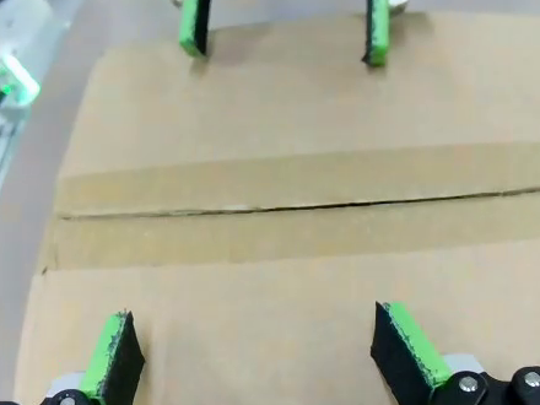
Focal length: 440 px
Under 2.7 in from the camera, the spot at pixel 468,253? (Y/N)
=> N.
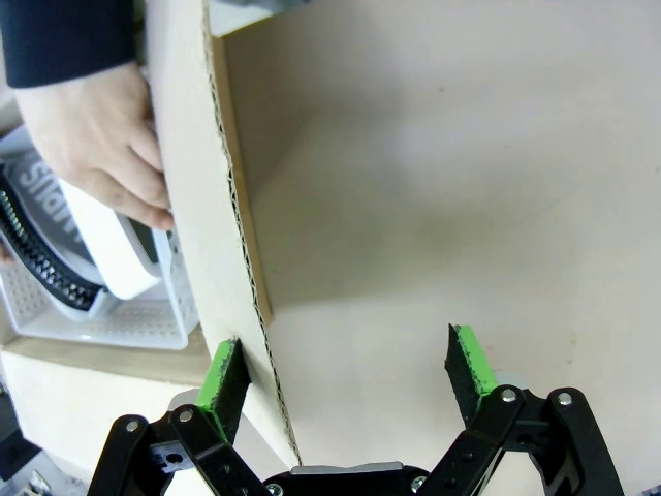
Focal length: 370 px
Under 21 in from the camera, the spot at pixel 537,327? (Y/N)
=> Y.
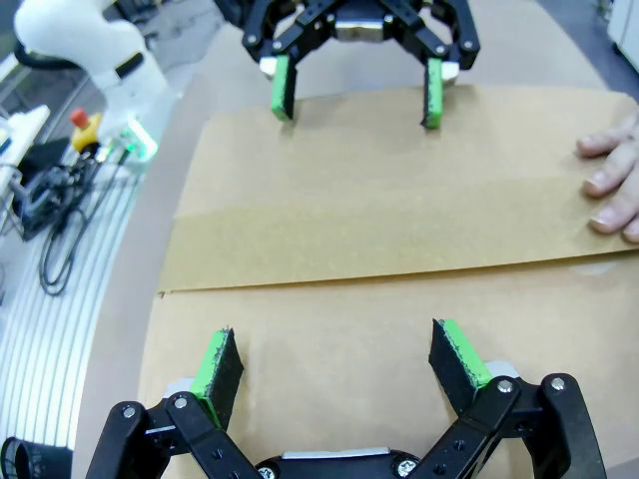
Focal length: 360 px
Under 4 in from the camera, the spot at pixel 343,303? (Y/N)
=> N.
